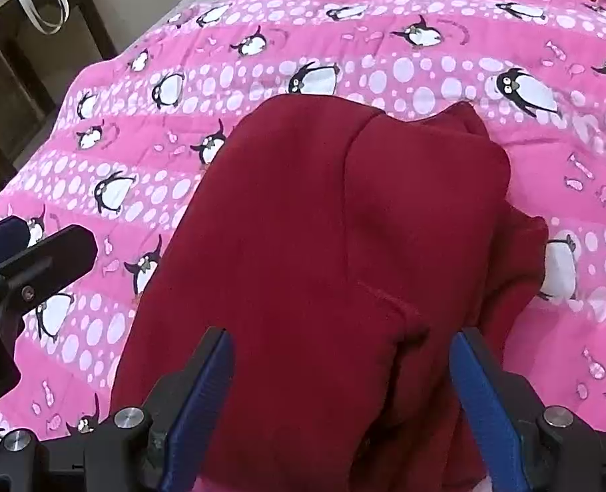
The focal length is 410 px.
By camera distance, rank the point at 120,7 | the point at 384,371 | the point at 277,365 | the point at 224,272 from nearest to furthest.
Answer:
the point at 384,371
the point at 277,365
the point at 224,272
the point at 120,7

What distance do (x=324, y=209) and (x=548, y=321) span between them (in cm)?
14.4

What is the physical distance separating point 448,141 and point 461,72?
0.114 metres

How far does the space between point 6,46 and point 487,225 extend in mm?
2654

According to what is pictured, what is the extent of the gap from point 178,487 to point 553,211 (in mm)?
254

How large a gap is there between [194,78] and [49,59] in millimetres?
2121

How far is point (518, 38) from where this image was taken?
11.54 inches

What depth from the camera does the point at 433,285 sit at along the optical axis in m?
0.168

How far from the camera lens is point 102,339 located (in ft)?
0.944

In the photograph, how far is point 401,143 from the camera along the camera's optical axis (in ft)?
0.744

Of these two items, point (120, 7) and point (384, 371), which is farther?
point (120, 7)

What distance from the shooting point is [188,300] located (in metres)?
0.213

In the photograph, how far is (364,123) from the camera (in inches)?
9.80

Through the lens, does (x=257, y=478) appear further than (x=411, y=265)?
No

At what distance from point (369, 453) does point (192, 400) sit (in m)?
0.097

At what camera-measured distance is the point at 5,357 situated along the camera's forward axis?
8.3 centimetres

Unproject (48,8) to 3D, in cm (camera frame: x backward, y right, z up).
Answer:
(-128.1, -110.6, 98.2)

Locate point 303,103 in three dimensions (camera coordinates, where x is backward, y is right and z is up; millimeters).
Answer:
(-282, 0, 101)

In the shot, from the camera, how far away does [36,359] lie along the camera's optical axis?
29.4cm

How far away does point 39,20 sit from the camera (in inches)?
48.90

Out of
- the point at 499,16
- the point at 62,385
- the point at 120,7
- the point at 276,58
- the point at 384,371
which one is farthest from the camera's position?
the point at 120,7

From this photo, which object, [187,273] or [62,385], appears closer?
[187,273]

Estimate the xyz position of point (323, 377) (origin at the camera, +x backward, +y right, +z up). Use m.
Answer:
(-0.160, 0.008, -0.053)
